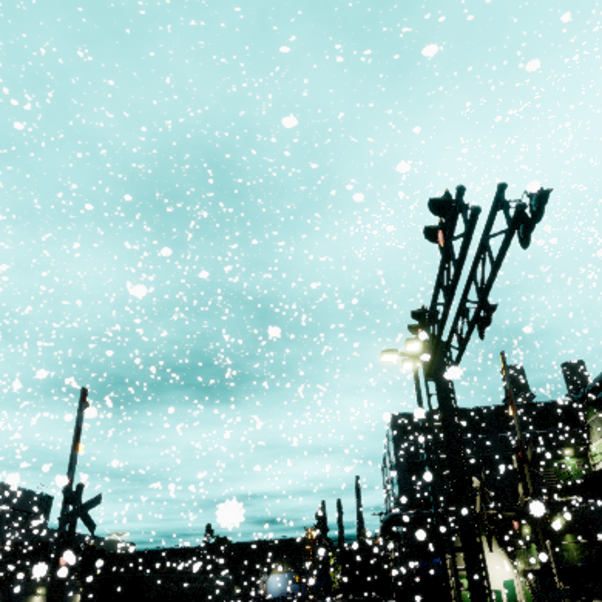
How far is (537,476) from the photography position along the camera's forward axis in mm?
11150

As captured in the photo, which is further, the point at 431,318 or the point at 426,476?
the point at 431,318

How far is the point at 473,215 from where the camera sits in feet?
26.8

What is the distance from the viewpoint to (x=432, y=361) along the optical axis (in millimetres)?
13687

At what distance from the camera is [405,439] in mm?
41099

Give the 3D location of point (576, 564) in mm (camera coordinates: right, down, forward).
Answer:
(14916, 14230, 24927)

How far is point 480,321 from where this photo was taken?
41.0ft

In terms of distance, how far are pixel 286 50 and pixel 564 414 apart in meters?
44.2

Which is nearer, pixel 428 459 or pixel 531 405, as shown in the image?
pixel 428 459

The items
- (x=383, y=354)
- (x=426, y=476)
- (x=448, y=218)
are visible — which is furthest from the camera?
(x=383, y=354)

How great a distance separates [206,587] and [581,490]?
1142 inches

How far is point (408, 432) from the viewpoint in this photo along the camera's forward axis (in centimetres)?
4132

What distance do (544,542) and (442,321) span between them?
5.50 m

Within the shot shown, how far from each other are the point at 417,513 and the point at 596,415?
639 inches

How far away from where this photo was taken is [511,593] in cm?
3434

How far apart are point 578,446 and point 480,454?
8.17 metres

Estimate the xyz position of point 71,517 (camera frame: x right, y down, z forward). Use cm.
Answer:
(-542, 527, 1257)

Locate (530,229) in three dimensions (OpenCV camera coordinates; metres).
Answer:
(4.29, -1.31, 8.75)

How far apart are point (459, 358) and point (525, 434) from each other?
3182 centimetres

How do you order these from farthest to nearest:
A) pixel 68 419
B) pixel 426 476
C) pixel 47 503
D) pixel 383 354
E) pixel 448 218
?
pixel 47 503
pixel 383 354
pixel 448 218
pixel 68 419
pixel 426 476

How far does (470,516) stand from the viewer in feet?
41.0

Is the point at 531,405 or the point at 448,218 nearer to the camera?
the point at 448,218

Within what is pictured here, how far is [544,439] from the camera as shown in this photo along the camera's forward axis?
39.6 meters
